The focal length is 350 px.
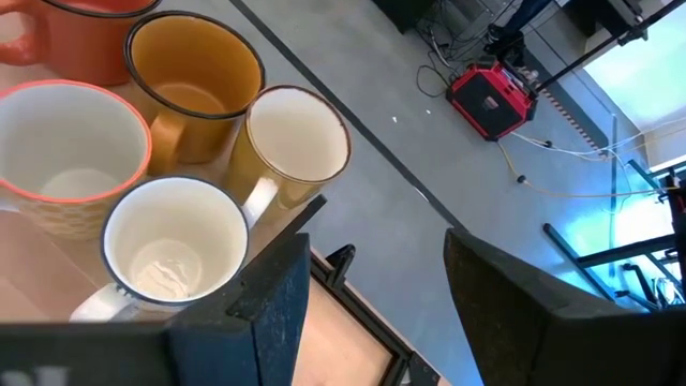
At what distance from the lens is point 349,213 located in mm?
1694

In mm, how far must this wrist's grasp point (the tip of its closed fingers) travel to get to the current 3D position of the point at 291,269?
37

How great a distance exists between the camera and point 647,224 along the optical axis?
309.4 cm

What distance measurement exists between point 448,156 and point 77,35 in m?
2.197

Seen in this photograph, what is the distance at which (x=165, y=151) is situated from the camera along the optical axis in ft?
0.910

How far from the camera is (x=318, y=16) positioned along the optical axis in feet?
7.172

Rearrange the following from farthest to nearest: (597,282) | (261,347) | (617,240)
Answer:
(617,240) > (597,282) > (261,347)

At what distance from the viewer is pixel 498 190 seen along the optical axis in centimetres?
241.3

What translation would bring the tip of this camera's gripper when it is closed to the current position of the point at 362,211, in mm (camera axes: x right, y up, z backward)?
(83, -74, -1634)

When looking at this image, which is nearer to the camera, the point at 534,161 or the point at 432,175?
the point at 432,175

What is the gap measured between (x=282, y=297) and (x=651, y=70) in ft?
17.815

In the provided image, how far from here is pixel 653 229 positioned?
3.018 m

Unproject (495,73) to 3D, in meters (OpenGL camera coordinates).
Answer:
(1.004, 0.793, -2.286)

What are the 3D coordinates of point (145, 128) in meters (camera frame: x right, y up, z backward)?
(-0.135, 0.044, -0.234)

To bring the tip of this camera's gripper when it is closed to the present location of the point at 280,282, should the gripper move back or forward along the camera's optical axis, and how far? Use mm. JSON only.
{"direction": "back", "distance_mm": 36}

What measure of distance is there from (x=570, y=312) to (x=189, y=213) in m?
0.235

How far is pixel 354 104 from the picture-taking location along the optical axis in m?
2.021

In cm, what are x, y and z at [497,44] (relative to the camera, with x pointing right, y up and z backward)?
(116.6, 112.8, -261.5)

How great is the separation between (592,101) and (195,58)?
16.219ft

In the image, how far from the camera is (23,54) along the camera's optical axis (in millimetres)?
289

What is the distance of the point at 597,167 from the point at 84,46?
4.193 metres

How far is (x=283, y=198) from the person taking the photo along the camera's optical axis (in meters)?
0.306

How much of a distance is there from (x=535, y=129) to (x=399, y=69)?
5.014ft

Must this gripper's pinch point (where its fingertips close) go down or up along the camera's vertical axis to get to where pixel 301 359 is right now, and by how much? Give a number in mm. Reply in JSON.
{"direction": "down", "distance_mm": 206}

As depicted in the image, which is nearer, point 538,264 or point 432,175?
point 432,175

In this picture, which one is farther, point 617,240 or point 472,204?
point 617,240

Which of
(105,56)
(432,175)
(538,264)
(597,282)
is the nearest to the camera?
(105,56)
